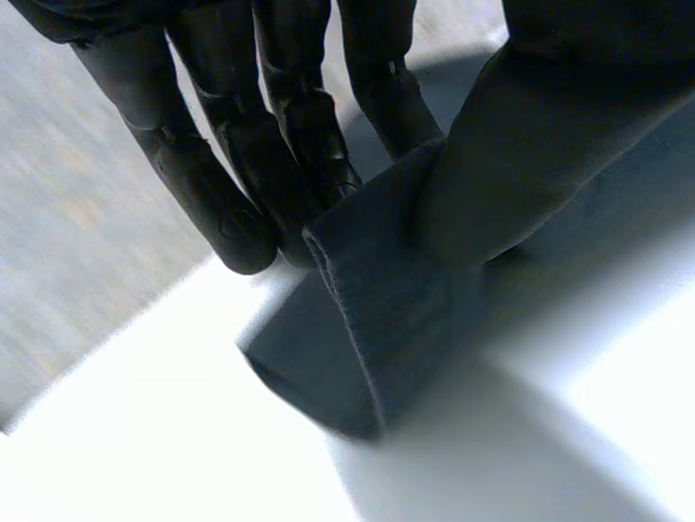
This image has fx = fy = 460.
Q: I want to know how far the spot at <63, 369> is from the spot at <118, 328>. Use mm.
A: 83mm
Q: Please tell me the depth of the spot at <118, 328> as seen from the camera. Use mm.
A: 605mm
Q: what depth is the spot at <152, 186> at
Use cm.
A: 56.2cm
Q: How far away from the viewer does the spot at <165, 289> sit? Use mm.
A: 607mm
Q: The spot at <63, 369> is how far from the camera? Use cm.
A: 59.3cm
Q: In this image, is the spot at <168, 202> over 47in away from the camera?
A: no
